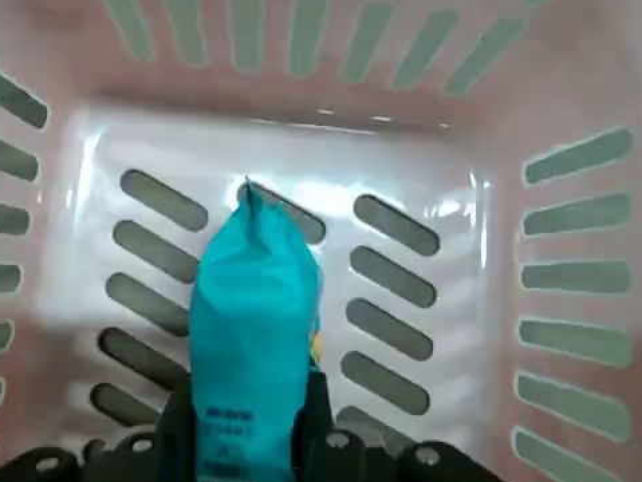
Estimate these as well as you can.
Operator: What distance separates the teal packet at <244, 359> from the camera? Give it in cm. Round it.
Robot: 13 cm
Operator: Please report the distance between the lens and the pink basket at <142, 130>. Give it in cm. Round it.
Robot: 18 cm
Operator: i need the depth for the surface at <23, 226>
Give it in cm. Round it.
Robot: 15 cm
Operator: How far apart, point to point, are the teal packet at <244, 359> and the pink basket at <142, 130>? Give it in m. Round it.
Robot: 0.09 m
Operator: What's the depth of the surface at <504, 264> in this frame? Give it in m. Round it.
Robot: 0.18 m
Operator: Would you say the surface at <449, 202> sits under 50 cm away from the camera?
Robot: yep
